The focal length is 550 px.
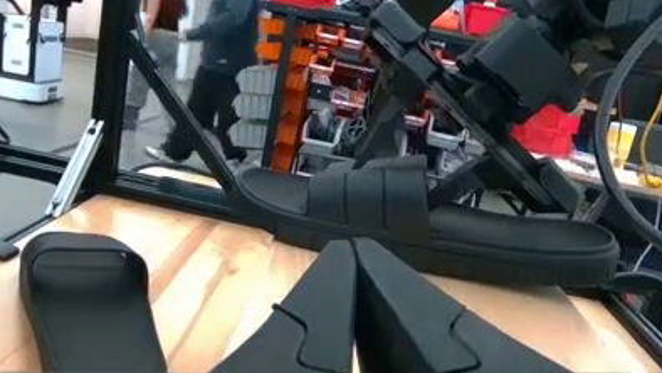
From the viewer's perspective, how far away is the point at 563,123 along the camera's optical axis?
220.6 centimetres

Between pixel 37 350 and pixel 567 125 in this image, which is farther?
pixel 567 125

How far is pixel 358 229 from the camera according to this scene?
1.186 feet

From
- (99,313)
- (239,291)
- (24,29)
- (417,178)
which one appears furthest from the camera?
(24,29)

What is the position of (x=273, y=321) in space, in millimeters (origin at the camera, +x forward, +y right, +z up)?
(69, -7, -17)

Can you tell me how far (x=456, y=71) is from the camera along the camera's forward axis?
0.375 metres

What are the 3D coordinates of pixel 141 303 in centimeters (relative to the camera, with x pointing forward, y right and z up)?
(47.0, -16.8, -10.3)

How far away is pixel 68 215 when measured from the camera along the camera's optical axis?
2.137 feet

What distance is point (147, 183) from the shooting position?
0.764 m

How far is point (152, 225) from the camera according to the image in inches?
26.55

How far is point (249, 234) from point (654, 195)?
5.922 feet

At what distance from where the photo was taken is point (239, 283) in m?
0.577

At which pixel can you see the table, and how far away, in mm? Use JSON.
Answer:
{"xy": [236, 267], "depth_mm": 609}

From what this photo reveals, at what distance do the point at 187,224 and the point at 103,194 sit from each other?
140 millimetres

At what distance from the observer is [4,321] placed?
0.433 metres

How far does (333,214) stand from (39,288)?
0.272 m

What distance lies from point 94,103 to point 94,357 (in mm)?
419

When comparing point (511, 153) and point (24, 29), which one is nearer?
point (511, 153)
